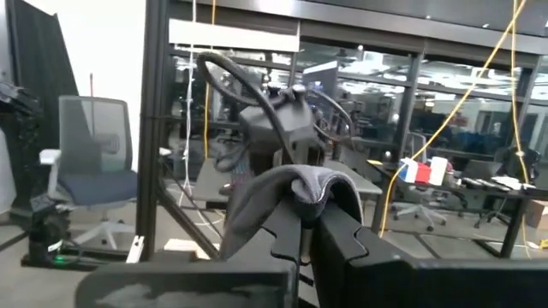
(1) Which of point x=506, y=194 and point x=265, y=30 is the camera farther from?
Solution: Point x=265, y=30
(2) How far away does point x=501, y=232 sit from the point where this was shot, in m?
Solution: 3.47 m
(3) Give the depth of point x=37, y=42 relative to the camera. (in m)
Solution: 2.32 m
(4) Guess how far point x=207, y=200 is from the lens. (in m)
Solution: 1.07 m
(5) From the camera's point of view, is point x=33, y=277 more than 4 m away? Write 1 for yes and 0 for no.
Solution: 0
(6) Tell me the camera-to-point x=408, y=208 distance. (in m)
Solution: 3.68 m
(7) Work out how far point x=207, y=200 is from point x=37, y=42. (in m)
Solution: 2.44 m
